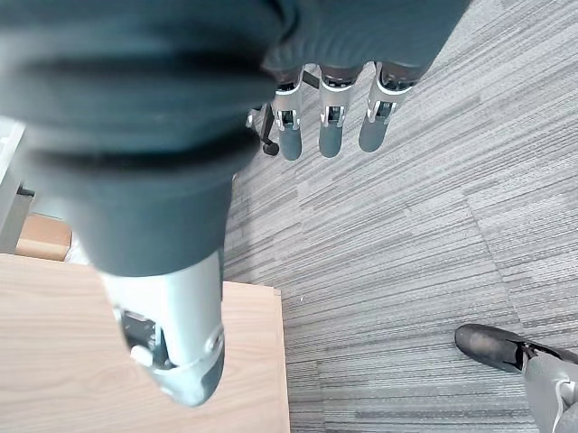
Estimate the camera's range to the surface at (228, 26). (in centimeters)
4.4 cm.
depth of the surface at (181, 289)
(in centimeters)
6.4 cm.
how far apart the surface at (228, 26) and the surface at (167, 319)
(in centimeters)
6.0 cm.
